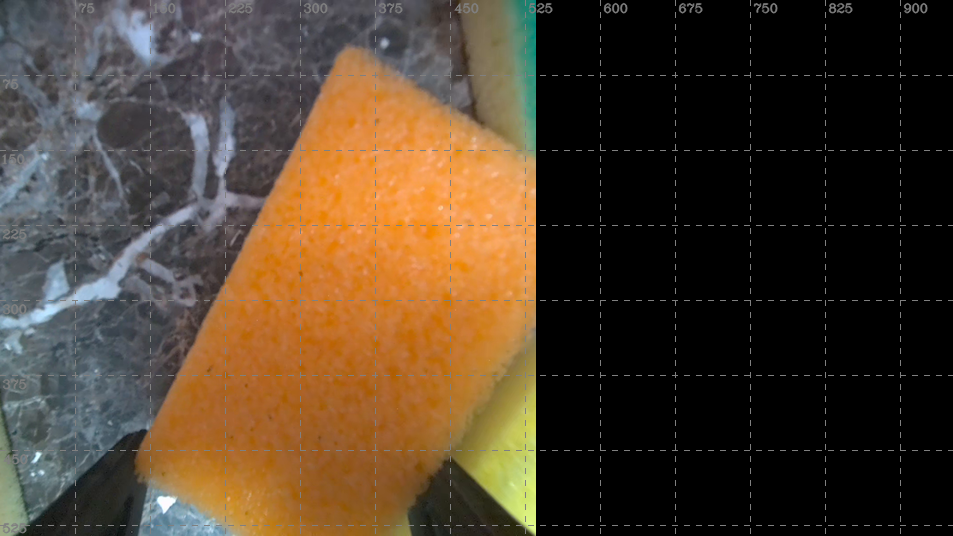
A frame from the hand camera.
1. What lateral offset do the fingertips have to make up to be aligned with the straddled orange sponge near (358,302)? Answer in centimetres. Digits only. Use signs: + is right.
2.0
